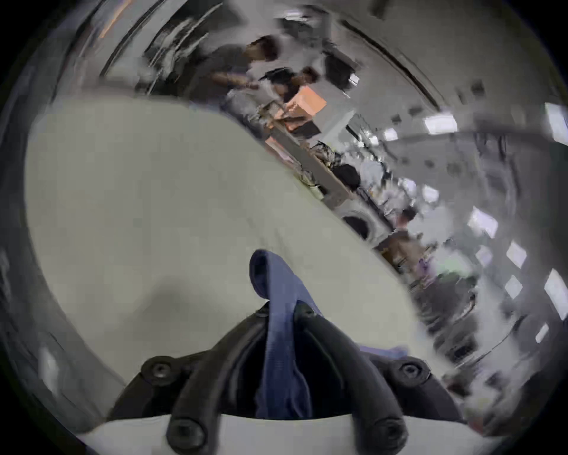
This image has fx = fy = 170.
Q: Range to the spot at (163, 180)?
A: about 25.2 cm
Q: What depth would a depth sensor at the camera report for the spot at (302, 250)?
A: about 44.0 cm
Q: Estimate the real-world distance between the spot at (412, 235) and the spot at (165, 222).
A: about 220.8 cm
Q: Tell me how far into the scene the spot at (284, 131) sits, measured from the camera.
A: about 104.7 cm
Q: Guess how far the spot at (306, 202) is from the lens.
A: about 80.8 cm
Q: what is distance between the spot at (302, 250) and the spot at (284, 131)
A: about 95.0 cm
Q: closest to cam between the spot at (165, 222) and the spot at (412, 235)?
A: the spot at (165, 222)
